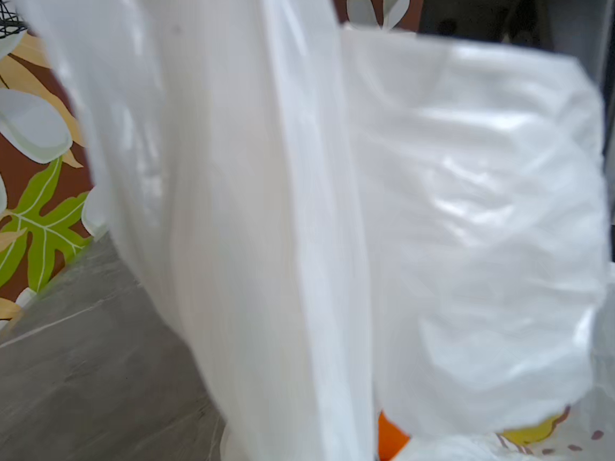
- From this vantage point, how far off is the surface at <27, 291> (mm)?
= 522
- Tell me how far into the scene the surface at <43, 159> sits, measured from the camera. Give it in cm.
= 53.0
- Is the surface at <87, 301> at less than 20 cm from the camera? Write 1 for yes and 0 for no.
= 0
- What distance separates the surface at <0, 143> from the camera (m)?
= 0.481
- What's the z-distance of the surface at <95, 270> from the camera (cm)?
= 52.6
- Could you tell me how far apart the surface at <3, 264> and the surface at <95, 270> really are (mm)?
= 96
